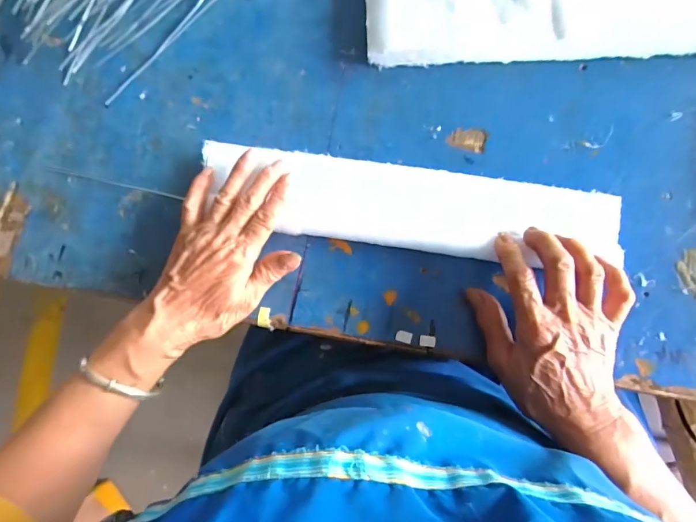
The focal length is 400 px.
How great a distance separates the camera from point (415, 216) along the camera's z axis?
322mm

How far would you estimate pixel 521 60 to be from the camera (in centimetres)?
33.1

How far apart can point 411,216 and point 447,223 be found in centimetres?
2.9

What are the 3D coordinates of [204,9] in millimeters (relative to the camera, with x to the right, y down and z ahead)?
(-129, -226, 362)

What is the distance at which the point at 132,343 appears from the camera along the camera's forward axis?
285 mm

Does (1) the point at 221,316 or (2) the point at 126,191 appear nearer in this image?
(1) the point at 221,316

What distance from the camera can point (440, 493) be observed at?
0.597ft

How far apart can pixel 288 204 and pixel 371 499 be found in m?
0.22

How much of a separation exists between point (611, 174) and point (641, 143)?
0.114ft

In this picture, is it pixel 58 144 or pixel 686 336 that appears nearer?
pixel 686 336

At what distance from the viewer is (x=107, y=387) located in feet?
0.90

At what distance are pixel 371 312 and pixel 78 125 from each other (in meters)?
0.31

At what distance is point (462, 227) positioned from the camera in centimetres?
31.6

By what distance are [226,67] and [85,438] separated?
312 mm

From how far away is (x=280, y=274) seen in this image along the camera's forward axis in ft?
1.02

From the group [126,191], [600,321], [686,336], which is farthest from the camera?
[126,191]

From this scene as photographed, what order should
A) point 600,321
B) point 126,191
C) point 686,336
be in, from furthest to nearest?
point 126,191 → point 686,336 → point 600,321

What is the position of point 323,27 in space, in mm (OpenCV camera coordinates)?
(-22, -204, 352)

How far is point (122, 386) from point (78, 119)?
246 mm

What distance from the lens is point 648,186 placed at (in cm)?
31.7

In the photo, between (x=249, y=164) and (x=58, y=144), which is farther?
(x=58, y=144)

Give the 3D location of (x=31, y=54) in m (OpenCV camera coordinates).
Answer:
(-0.291, -0.190, 0.370)

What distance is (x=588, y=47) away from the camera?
322 mm
